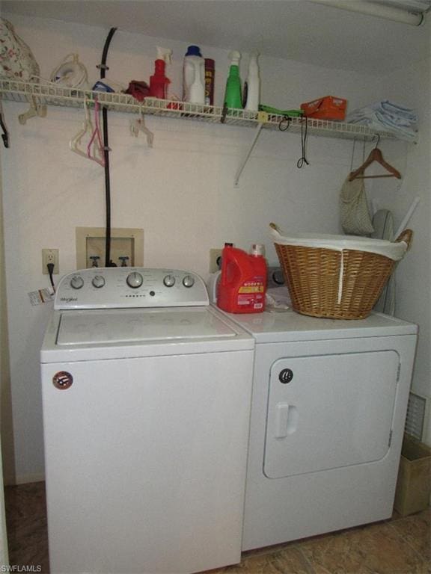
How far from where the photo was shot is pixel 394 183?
2070 millimetres

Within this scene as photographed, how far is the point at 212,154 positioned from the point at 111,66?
604 mm

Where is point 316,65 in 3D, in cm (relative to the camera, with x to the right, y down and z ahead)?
(54, -119, 207)

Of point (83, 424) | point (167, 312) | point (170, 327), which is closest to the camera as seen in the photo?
point (83, 424)

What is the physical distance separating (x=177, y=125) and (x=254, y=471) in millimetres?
1581

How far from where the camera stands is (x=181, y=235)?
1.98 metres

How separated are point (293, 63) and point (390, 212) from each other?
94 centimetres

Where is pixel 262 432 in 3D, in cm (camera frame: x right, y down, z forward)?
(17, 54, 143)

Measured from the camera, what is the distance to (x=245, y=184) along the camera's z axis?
2045mm

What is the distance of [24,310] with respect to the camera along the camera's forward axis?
1791mm

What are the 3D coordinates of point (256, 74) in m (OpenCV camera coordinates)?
(0.18, -0.96, 1.74)

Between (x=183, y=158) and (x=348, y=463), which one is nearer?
(x=348, y=463)

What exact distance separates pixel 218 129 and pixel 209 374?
1.28 metres

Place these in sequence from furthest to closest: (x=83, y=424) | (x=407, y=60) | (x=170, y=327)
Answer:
(x=407, y=60) > (x=170, y=327) > (x=83, y=424)

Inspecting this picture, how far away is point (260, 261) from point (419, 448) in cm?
119

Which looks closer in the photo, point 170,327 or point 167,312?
point 170,327

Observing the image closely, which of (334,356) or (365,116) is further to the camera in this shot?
(365,116)

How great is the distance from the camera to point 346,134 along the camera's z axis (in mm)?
1996

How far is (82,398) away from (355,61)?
207 cm

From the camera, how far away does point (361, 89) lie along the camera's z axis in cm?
218

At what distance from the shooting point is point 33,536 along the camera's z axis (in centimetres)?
161

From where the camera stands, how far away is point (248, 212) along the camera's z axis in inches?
81.7

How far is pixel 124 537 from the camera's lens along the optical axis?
4.24ft
